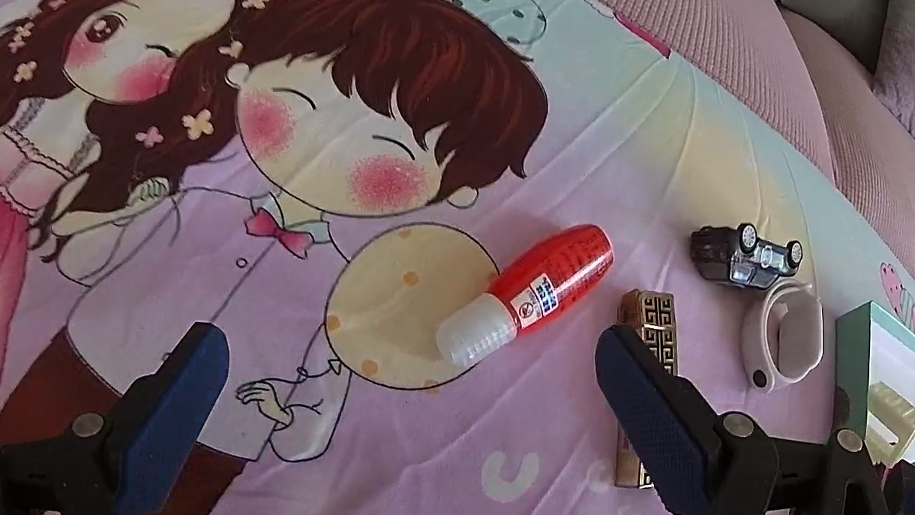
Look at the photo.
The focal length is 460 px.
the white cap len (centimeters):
3
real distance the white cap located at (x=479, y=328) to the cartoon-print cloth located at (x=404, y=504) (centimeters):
6
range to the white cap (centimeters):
15
